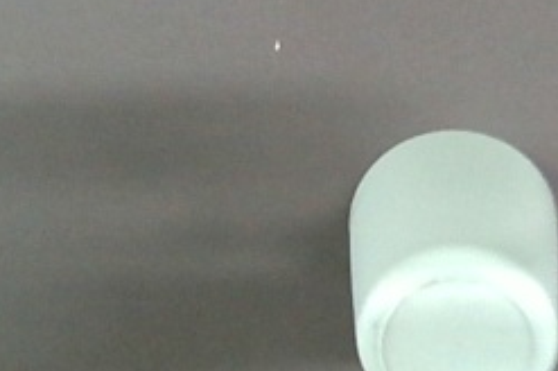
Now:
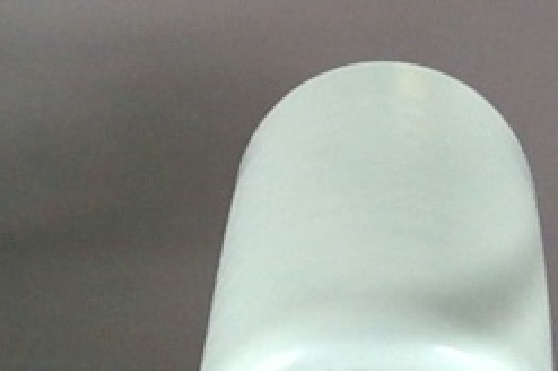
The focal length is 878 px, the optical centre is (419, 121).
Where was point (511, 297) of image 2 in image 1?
moved
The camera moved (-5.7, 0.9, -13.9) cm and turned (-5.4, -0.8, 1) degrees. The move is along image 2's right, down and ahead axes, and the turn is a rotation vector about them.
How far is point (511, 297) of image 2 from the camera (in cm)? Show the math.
Match in image 1: it moved, so can't triangulate
Depth by eye ≈ 14.3 cm
